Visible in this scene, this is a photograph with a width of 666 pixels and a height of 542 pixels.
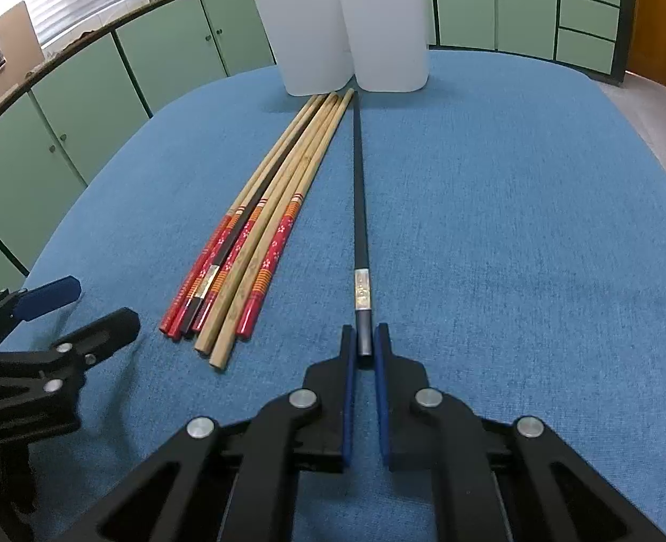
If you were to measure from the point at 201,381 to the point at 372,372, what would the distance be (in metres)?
0.08

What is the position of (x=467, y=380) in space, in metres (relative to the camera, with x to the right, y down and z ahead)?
(0.049, 0.041, 0.110)

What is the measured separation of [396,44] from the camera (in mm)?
216

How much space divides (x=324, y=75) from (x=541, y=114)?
19.5 centimetres

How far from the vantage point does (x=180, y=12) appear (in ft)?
3.39

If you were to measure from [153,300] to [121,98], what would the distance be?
4.511 ft

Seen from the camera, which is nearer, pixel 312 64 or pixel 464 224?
pixel 464 224

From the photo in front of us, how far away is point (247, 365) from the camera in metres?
0.13

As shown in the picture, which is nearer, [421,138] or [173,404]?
[173,404]

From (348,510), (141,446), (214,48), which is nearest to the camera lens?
(348,510)

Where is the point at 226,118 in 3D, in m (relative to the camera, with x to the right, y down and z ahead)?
(-0.113, -0.153, 0.298)

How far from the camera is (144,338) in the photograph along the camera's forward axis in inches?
6.11

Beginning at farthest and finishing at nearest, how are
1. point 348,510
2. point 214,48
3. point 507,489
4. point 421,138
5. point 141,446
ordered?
point 214,48
point 421,138
point 141,446
point 348,510
point 507,489

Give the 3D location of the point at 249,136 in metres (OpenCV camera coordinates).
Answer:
(-0.074, -0.115, 0.260)

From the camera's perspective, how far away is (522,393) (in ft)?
0.33

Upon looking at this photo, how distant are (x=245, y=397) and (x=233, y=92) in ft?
1.20

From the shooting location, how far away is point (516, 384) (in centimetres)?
10.3

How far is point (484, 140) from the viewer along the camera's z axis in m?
0.19

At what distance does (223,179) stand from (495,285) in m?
0.19

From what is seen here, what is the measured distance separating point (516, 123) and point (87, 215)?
40.0 centimetres

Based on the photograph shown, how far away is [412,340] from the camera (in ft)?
0.41

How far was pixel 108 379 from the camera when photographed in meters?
0.14

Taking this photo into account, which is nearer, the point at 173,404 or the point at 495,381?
the point at 495,381
